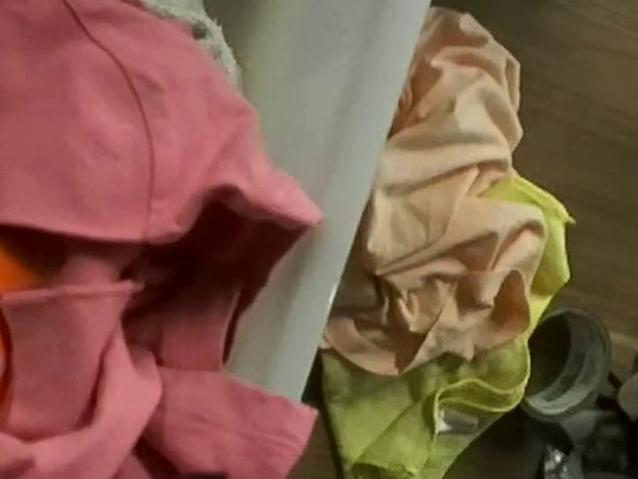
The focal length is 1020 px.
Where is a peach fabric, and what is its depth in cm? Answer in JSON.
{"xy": [449, 248], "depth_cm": 66.7}
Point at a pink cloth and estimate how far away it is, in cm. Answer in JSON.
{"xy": [54, 133], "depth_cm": 32.7}
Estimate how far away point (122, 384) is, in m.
0.317
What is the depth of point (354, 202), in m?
0.330
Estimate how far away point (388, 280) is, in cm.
66.8
